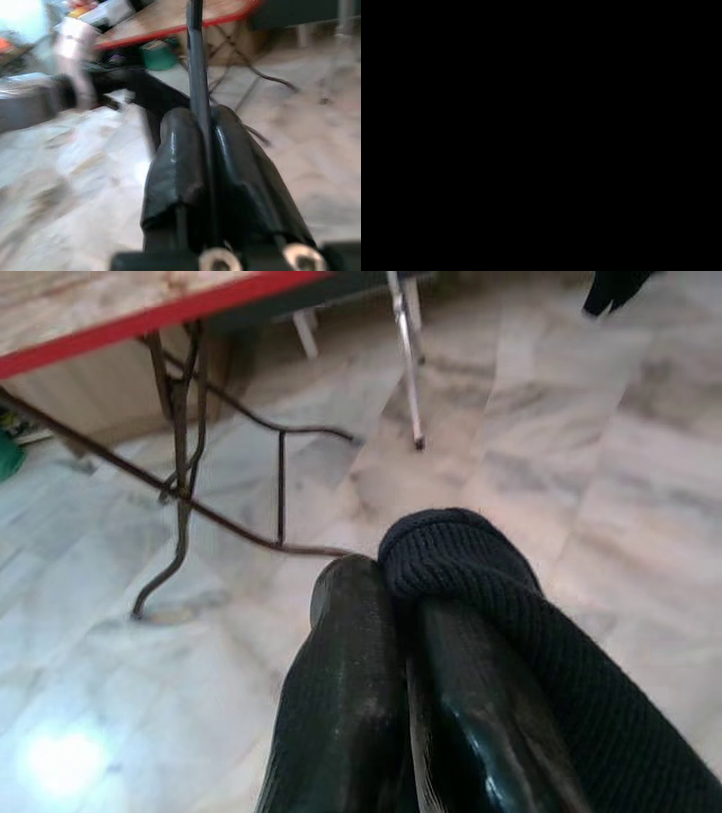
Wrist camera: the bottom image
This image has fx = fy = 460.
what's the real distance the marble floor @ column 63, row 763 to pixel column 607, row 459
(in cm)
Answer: 135.9 cm
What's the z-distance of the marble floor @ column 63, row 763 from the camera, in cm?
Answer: 93.1 cm
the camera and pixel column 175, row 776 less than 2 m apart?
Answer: Yes
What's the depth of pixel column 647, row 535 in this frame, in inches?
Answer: 36.6 in
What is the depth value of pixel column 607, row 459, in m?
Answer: 1.068 m
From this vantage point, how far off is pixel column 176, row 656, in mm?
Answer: 1012 mm
